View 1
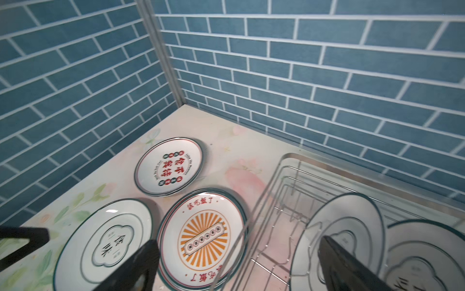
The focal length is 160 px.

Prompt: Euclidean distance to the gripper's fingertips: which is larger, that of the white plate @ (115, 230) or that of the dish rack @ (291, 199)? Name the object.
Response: the white plate

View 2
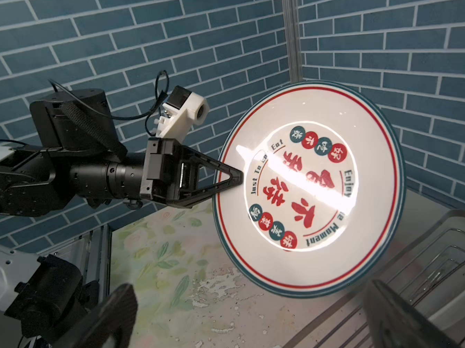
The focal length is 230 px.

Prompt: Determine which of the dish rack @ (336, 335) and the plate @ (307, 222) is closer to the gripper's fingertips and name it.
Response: the plate

